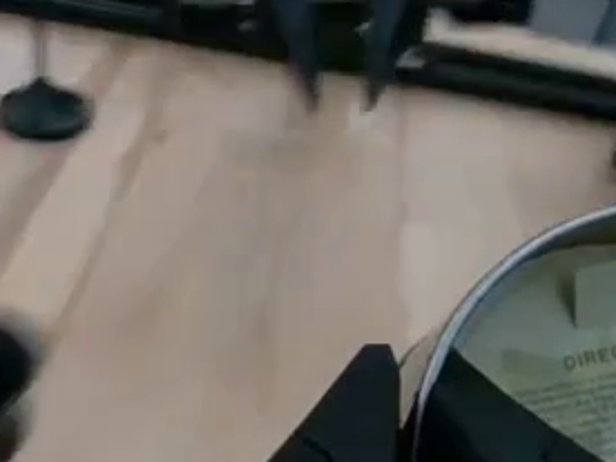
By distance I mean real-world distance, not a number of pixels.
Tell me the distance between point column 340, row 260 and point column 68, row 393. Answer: About 18.5 centimeters apart.
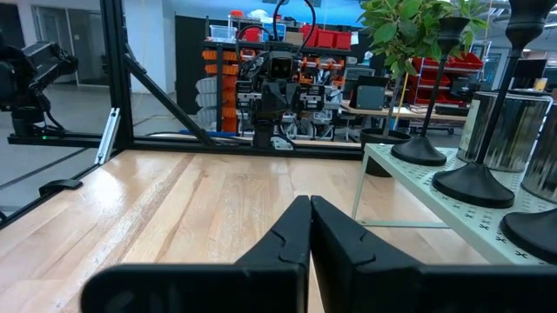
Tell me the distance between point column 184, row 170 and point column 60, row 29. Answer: About 484.5 centimeters apart.
